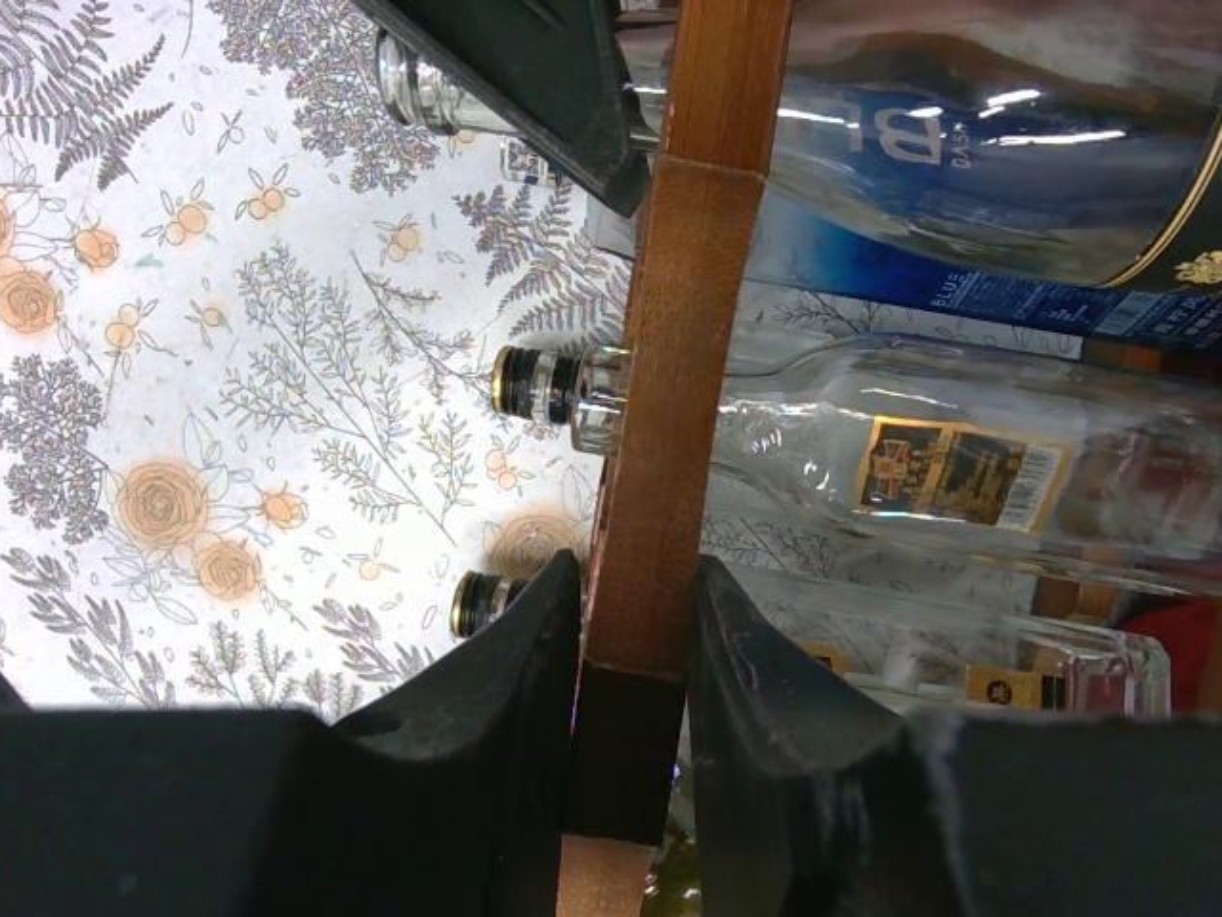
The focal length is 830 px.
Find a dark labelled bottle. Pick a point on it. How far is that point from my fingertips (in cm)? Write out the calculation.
Where the fingertips would meet: pixel (633, 570), depth ≈ 14.9 cm
Dark labelled bottle: pixel (1049, 467), depth ≈ 24.0 cm
Forward = object depth - fingertip depth = 24.0 - 14.9 = 9.1 cm
Right of the fingertips ≈ 12.1 cm
Down from the fingertips ≈ -1.9 cm
Total distance = sqrt(forward^2 + right^2 + down^2) = sqrt(9.1^2 + 12.1^2 + (-1.9)^2) = 15.3 cm
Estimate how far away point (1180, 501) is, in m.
0.240
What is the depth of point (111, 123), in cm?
35.8
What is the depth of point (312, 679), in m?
0.384
